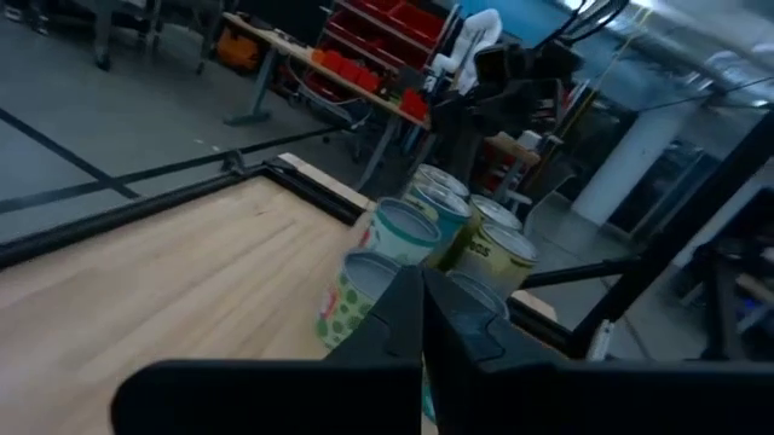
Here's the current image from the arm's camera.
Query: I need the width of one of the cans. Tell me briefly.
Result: About 0.059m.
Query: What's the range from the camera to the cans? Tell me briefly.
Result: Its depth is about 0.317m.
